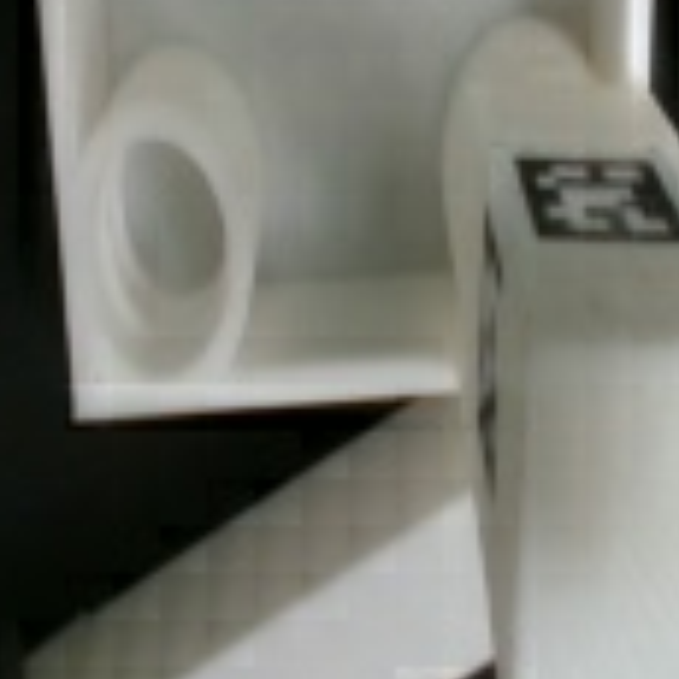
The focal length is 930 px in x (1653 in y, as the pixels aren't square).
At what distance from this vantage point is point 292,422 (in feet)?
0.661

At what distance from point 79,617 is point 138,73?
7.8 centimetres

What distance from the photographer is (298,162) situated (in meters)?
0.187

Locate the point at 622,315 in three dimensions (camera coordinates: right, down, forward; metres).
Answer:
(0.032, -0.002, 0.106)

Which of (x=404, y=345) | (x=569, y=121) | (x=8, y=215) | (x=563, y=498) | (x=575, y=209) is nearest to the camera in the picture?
(x=563, y=498)

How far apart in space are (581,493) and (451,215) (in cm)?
7.5

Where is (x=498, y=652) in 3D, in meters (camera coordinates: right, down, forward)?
(0.020, 0.022, 0.118)

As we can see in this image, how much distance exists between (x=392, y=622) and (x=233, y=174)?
0.187 feet

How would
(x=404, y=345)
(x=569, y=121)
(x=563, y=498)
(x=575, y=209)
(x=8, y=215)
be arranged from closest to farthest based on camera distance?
(x=563, y=498)
(x=575, y=209)
(x=569, y=121)
(x=404, y=345)
(x=8, y=215)

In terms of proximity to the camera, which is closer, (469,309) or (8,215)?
(469,309)

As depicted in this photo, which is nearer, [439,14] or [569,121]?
[569,121]

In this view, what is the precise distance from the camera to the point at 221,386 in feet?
0.556

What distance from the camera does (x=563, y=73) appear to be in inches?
6.38

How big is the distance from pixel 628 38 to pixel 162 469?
0.110 m

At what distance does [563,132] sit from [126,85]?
0.078m

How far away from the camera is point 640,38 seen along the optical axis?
6.14 inches

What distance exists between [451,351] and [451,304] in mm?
13

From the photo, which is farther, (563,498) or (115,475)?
(115,475)

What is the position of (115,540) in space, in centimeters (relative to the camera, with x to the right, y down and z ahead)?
(-5.0, 2.5, 20.9)

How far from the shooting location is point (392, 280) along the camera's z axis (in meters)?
0.190

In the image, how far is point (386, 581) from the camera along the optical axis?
17.7 cm

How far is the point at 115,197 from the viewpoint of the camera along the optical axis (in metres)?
0.177

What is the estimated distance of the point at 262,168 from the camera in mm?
187
